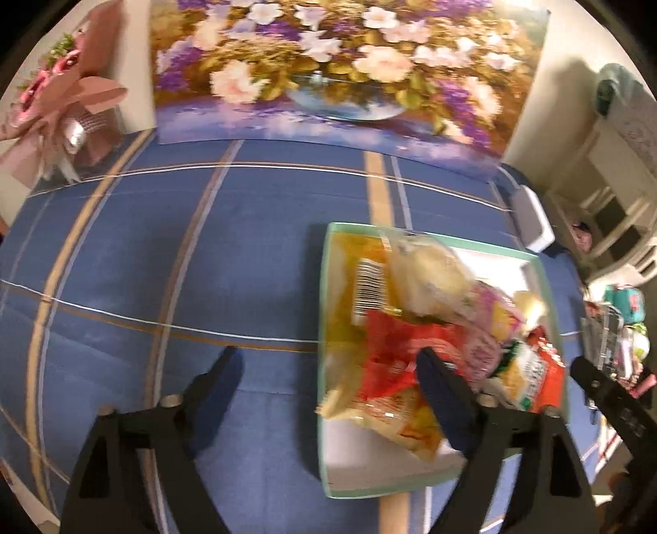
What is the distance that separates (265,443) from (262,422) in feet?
0.058

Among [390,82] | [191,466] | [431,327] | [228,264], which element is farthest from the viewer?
[390,82]

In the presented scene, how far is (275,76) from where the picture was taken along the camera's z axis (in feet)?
0.823

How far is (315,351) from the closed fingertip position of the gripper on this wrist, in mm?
77

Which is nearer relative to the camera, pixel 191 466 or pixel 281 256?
pixel 191 466

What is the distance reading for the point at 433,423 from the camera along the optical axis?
150mm

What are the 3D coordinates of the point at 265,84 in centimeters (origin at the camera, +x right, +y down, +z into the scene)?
(-8.5, -27.1, 25.9)

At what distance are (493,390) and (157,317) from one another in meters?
0.294

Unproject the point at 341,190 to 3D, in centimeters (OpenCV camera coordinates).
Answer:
(1.6, -11.1, 29.2)

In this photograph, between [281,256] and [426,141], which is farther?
[426,141]

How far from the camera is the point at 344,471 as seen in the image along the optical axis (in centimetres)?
15.6

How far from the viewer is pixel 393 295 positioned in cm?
18.4

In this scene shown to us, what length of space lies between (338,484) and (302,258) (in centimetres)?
20.4

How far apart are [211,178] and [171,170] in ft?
0.259

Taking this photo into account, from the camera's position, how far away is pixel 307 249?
247 millimetres

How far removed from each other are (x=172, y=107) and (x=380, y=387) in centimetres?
44.9

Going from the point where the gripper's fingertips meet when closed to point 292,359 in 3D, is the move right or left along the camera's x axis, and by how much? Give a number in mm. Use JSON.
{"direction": "left", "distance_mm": 28}

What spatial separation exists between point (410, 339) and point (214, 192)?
268mm

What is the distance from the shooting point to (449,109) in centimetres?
27.1

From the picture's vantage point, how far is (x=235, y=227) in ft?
0.818

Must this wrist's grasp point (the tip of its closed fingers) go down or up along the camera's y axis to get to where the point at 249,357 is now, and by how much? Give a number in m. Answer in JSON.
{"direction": "down", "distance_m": 0.027}

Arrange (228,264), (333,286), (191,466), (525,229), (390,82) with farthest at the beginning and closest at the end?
1. (525,229)
2. (390,82)
3. (228,264)
4. (333,286)
5. (191,466)

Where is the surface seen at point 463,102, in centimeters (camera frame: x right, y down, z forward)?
(19.9, -26.2, 25.8)

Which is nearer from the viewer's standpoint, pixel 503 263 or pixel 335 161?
pixel 503 263

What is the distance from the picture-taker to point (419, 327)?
0.471 ft

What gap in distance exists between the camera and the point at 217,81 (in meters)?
0.247

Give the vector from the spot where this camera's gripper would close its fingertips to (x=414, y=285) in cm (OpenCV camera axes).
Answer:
(5.8, -3.2, 3.1)
